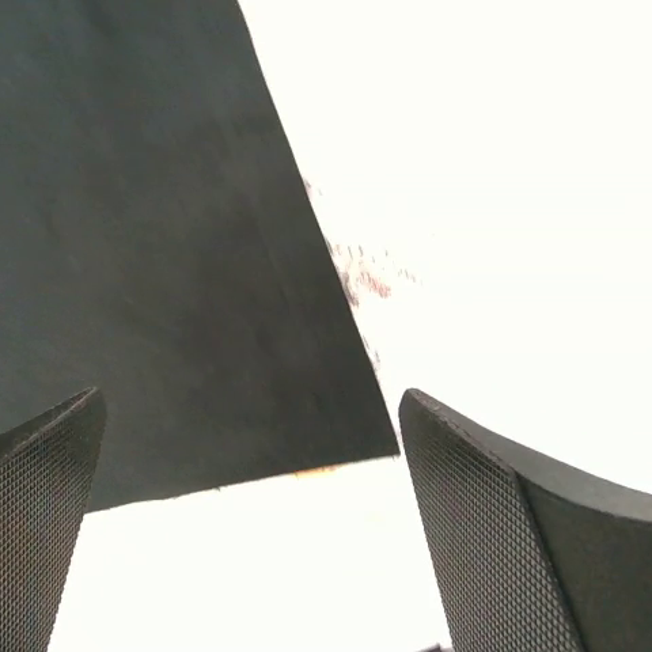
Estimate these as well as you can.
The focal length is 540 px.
1. am I lined up on the black cloth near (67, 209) to within 0.04m
No
